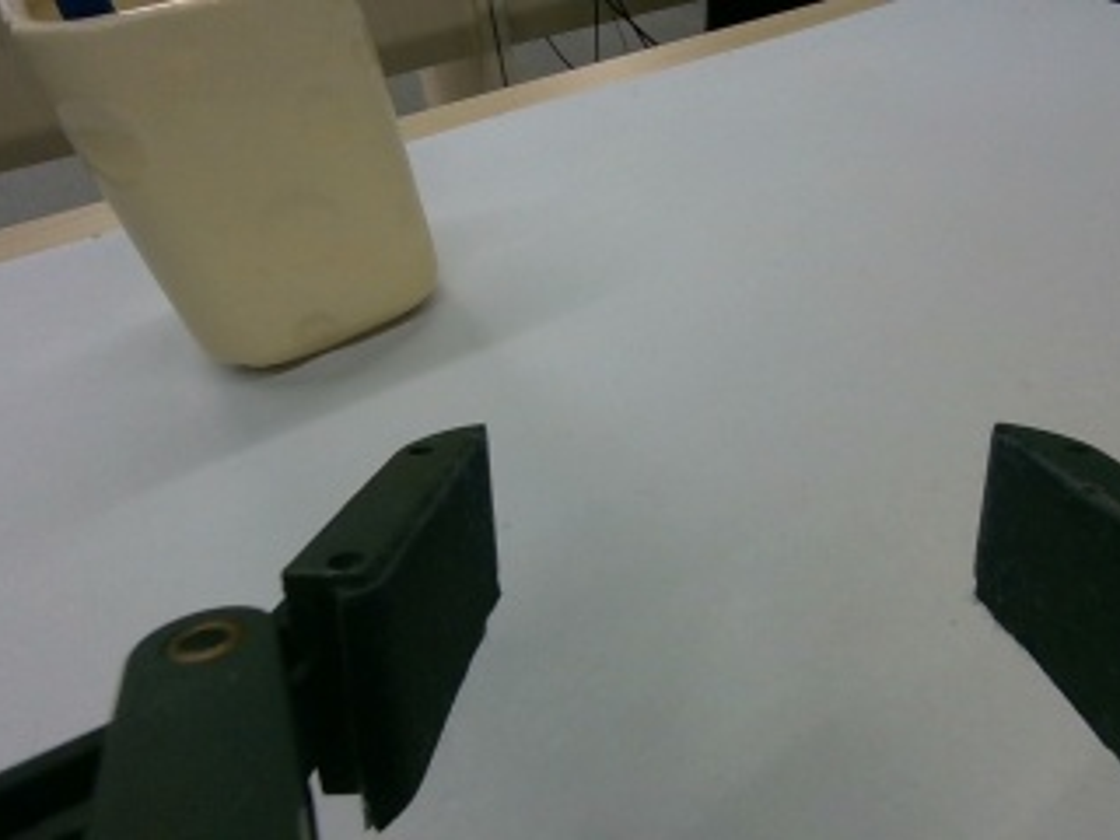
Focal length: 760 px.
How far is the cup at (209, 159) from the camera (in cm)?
20.7
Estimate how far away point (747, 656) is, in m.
0.17
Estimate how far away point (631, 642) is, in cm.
17.4
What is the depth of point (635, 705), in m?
0.16
